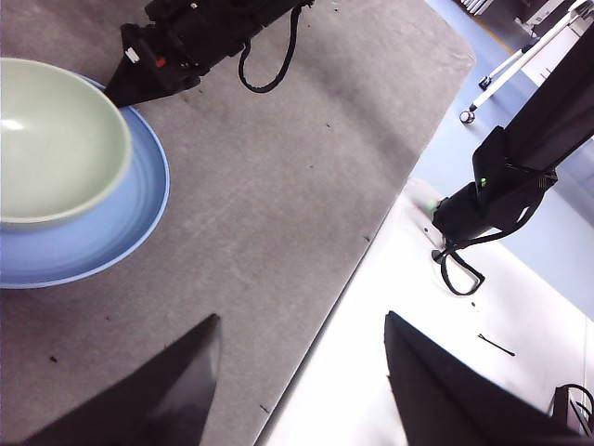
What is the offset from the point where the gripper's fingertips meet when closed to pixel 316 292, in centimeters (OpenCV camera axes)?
(1.2, 3.9, 29.6)

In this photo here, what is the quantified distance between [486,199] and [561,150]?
0.291 ft

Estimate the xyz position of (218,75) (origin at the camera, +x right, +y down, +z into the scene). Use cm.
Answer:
(-9.9, -17.2, 49.2)

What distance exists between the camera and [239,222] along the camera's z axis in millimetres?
413

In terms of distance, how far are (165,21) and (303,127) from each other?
21.7cm

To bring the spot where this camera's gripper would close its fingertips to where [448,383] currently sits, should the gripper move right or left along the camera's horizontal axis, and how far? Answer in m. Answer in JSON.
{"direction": "right", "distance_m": 0.027}

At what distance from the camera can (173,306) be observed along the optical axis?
0.346 m

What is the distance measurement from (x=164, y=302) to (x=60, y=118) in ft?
0.571

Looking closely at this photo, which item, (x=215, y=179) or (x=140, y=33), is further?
(x=215, y=179)

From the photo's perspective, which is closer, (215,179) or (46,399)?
(46,399)

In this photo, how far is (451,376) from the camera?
0.274 ft

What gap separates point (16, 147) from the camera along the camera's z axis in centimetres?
33.6

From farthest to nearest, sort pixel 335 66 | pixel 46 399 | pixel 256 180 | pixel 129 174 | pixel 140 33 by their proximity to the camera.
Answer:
1. pixel 335 66
2. pixel 256 180
3. pixel 129 174
4. pixel 140 33
5. pixel 46 399

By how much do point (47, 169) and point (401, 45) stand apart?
619mm

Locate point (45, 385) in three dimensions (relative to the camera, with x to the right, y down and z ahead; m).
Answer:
(-0.171, 0.107, 0.280)

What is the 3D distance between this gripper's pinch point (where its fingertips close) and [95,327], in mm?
248

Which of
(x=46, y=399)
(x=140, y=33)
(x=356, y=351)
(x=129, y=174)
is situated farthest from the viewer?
(x=356, y=351)

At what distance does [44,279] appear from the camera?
290mm

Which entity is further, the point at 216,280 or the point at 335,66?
the point at 335,66

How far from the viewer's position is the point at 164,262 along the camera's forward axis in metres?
0.360

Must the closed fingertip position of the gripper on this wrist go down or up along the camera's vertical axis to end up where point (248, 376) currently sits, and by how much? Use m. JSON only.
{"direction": "down", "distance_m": 0.096}

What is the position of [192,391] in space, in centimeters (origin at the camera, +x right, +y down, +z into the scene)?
(-2.5, 3.8, 9.7)

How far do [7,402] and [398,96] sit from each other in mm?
609

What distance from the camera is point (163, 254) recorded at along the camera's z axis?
1.192 ft

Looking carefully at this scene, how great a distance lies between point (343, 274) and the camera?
0.445 m

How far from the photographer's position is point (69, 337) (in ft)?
0.985

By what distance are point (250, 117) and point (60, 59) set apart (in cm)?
19.1
